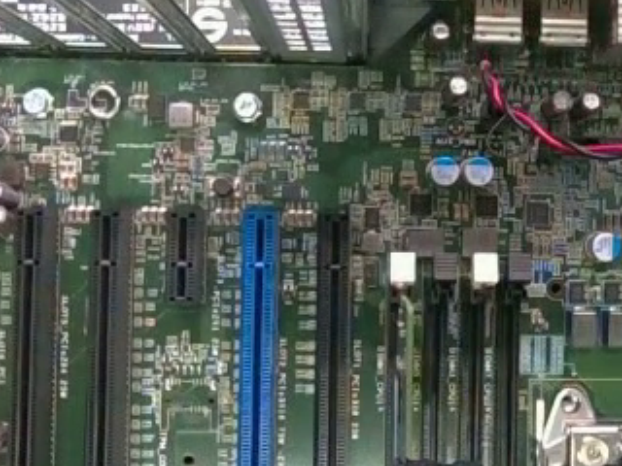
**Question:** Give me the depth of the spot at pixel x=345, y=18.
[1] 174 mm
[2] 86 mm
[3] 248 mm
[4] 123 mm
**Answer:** 1

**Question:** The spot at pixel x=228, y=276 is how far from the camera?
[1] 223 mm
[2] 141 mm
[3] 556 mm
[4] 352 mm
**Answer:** 1

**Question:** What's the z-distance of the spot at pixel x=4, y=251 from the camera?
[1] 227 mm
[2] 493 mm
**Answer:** 1

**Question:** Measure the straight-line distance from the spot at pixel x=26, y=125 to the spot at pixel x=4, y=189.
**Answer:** 21 mm.

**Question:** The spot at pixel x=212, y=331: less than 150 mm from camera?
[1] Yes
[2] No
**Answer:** 2

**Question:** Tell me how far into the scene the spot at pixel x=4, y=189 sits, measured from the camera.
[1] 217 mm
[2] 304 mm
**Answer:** 1

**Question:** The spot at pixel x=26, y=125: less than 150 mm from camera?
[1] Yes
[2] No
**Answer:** 2

